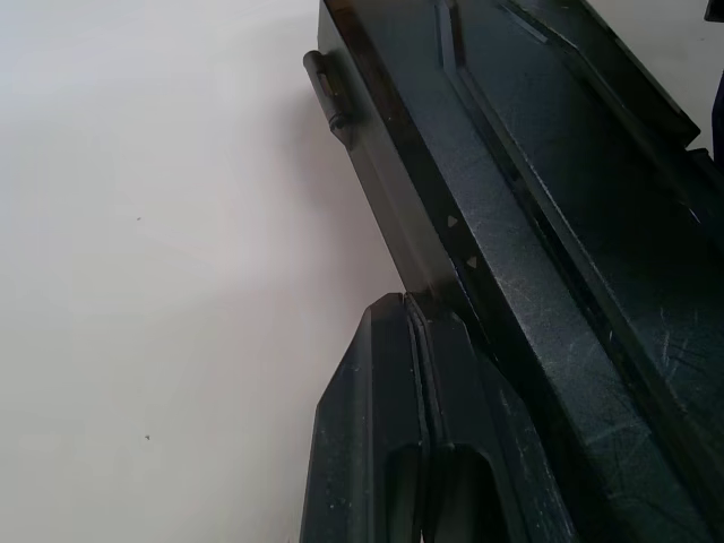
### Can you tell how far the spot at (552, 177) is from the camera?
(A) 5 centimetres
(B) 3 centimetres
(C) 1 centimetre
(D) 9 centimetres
D

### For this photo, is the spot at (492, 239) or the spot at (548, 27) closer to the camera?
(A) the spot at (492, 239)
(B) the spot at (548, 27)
A

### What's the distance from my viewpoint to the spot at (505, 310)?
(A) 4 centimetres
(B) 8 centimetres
B

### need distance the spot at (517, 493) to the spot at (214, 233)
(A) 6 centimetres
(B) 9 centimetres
B

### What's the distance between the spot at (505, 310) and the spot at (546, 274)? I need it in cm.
1 centimetre.

